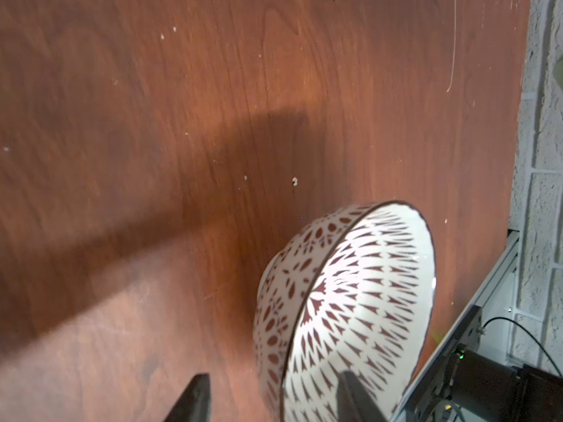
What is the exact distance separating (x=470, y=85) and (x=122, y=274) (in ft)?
1.131

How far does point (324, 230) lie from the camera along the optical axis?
0.404 ft

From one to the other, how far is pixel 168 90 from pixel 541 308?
0.733m

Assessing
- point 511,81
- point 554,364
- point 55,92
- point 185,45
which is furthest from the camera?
point 554,364

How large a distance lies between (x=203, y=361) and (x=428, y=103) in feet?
0.805

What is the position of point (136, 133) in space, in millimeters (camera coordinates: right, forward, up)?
(-54, 112, 27)

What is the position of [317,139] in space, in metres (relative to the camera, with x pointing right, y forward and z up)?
(0.020, 0.175, 0.038)

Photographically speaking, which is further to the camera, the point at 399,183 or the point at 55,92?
the point at 399,183

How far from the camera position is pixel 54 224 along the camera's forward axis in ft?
0.327

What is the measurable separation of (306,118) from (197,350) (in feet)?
0.403

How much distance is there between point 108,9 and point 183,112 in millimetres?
38

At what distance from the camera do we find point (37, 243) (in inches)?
3.84

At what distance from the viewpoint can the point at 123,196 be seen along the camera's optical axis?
11.2cm

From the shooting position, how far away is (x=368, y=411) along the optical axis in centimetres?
7.6

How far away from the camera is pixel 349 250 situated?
0.163 metres

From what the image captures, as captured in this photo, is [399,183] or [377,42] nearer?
[377,42]

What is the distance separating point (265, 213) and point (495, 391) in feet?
1.182

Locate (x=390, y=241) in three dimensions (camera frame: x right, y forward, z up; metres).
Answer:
(0.056, 0.159, -0.015)

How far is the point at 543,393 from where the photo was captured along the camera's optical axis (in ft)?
1.031

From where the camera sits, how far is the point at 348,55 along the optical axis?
182mm

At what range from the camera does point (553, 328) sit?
580mm

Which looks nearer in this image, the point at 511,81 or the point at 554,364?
the point at 511,81

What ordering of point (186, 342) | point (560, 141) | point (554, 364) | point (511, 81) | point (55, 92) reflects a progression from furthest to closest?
point (554, 364) > point (560, 141) > point (511, 81) > point (186, 342) > point (55, 92)
